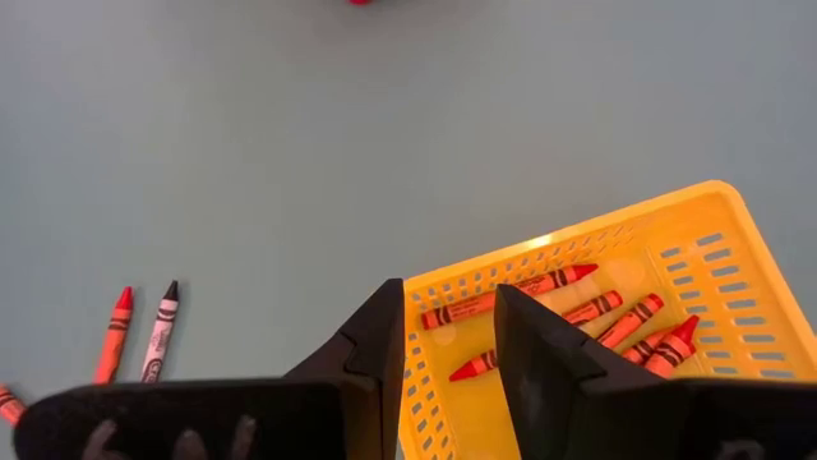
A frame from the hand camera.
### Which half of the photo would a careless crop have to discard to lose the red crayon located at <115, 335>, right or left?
Left

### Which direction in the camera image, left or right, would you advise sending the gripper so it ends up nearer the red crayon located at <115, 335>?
Left

